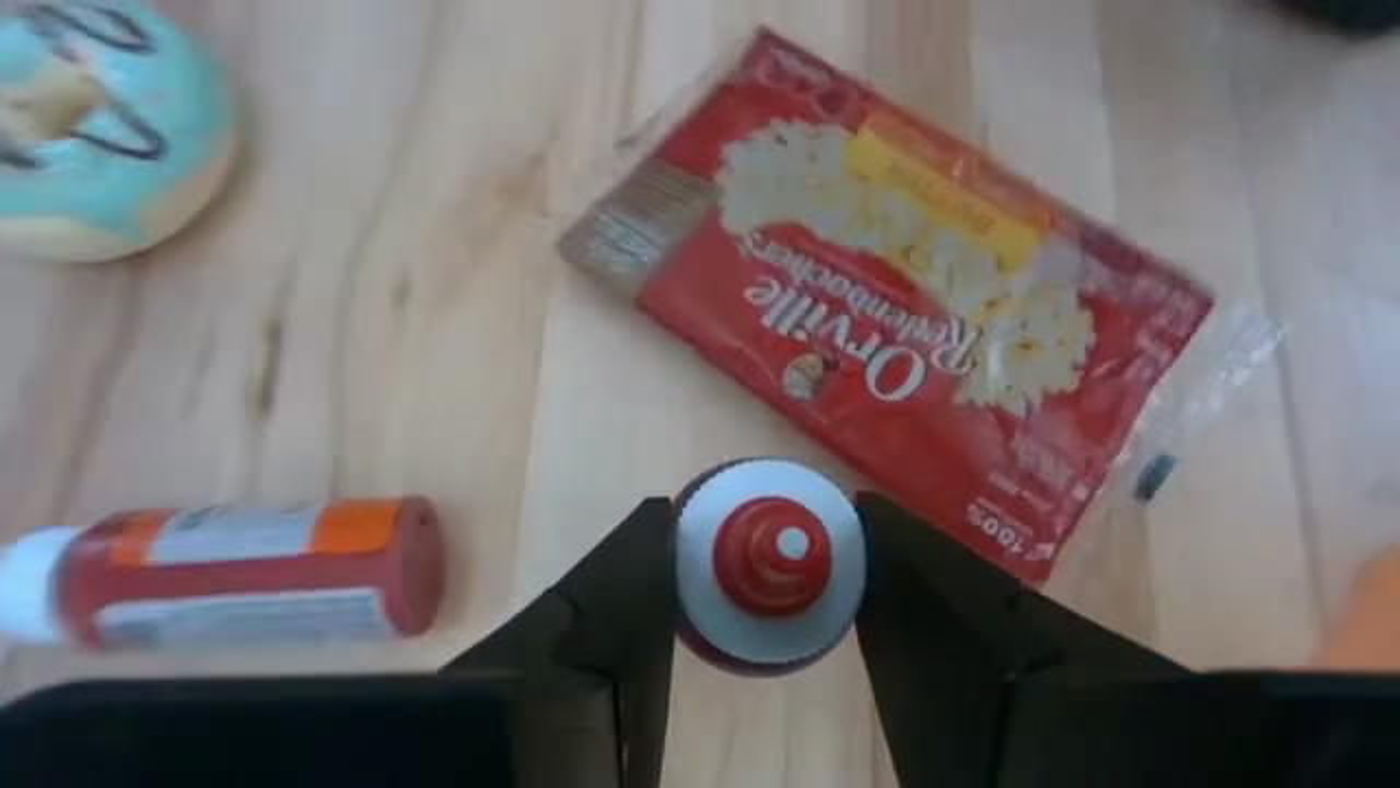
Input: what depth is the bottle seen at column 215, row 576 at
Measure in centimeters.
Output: approximately 16.0 centimeters
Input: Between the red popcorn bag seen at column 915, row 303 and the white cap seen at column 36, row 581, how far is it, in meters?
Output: approximately 0.229 meters
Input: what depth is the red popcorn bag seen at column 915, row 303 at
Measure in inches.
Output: approximately 7.9 inches
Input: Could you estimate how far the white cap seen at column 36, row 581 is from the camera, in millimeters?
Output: approximately 163 millimeters
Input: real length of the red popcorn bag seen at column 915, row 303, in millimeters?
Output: approximately 181 millimeters
